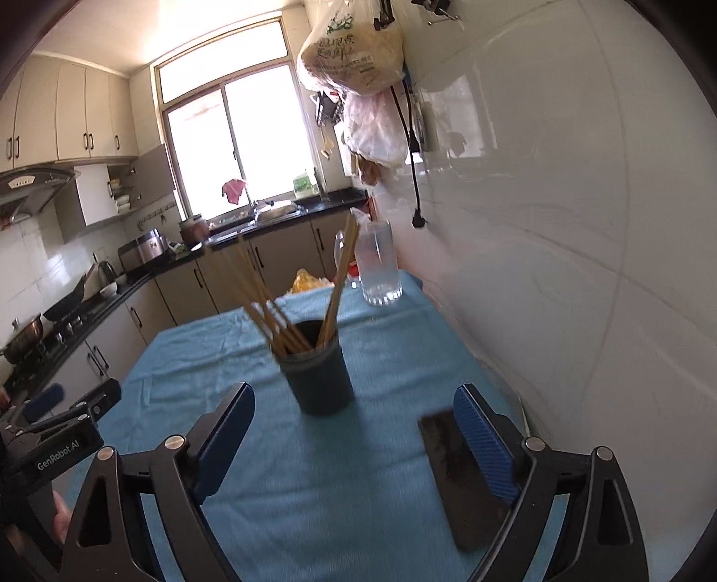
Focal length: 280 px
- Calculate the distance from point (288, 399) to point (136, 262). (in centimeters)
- Best guess: 166.8 centimeters.
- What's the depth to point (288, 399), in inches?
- Looks like 14.1 inches.
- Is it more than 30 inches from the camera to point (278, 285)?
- Yes.
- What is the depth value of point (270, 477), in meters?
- It's about 0.252 meters away.
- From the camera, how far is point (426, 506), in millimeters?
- Depth: 195 millimeters.
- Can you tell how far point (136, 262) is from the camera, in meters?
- That's 1.333 meters.
